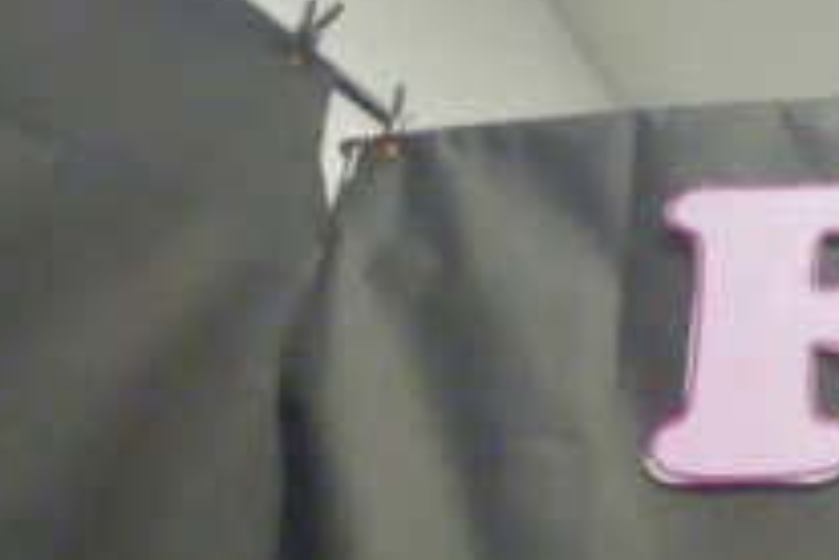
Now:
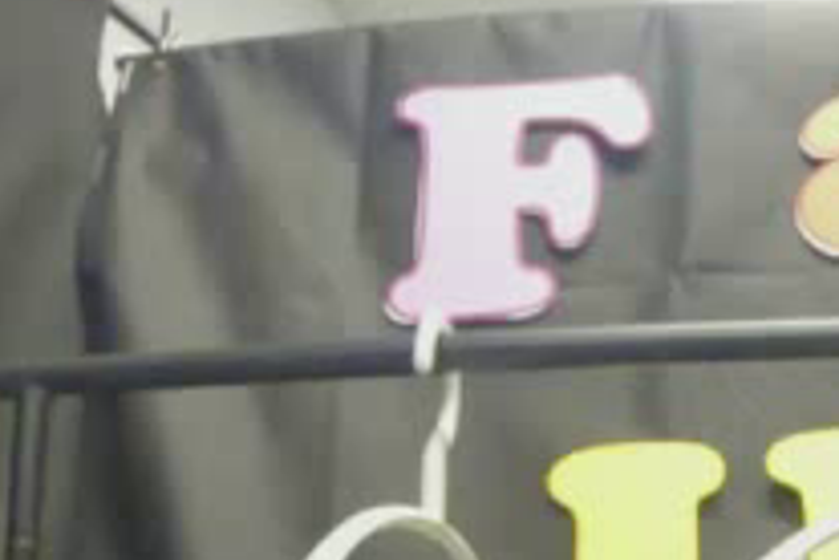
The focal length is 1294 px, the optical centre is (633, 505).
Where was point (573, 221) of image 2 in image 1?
out of view
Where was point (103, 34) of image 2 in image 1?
[326, 110]
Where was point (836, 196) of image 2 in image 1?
out of view
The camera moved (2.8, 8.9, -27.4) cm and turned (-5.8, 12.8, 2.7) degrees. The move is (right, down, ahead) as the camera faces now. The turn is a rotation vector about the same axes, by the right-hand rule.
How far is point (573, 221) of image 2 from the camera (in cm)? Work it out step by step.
Same point in image 1: out of view, so can't triangulate
Estimated depth ≈ 140.8 cm
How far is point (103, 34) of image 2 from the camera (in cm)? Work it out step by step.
Same point in image 1: (326, 110)
Lens distortion: too large to triangulate
Estimated depth ≈ 153.7 cm
